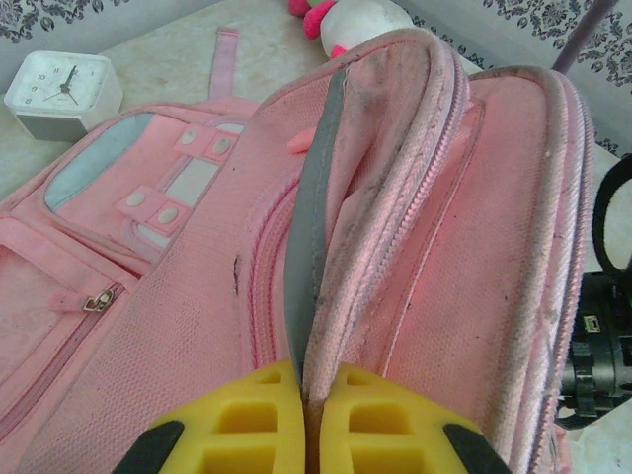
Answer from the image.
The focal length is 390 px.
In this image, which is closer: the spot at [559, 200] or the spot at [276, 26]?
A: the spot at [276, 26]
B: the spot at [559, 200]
B: the spot at [559, 200]

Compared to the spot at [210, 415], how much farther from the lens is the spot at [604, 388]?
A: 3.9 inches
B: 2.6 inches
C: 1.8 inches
A: 3.9 inches

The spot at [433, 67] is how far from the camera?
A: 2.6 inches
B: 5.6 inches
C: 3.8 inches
C: 3.8 inches

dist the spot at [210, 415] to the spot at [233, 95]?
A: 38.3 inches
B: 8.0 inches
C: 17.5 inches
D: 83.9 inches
C: 17.5 inches

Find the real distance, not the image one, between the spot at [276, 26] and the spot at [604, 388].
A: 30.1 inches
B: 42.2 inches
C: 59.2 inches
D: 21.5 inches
D: 21.5 inches

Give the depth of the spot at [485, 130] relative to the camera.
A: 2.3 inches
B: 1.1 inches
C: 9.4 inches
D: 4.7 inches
D: 4.7 inches

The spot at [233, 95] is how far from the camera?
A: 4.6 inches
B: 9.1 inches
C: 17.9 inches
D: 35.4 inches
C: 17.9 inches

